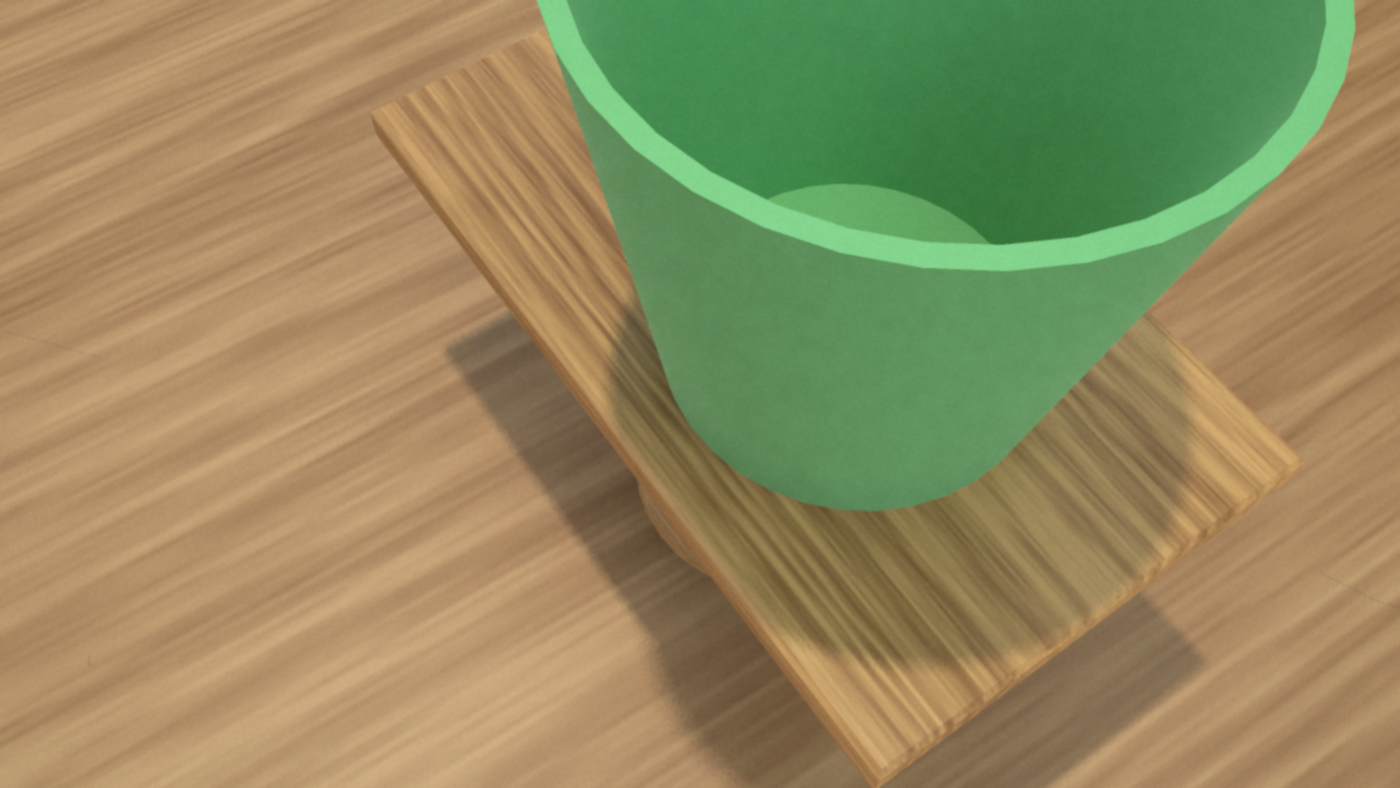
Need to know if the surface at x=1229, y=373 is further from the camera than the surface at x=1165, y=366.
yes
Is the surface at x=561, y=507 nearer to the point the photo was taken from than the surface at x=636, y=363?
no
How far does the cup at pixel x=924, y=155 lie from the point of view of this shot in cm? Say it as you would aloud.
twenty-two centimetres
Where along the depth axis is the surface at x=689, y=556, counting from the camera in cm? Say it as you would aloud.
twenty-seven centimetres
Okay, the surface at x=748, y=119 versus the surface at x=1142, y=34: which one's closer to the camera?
the surface at x=1142, y=34
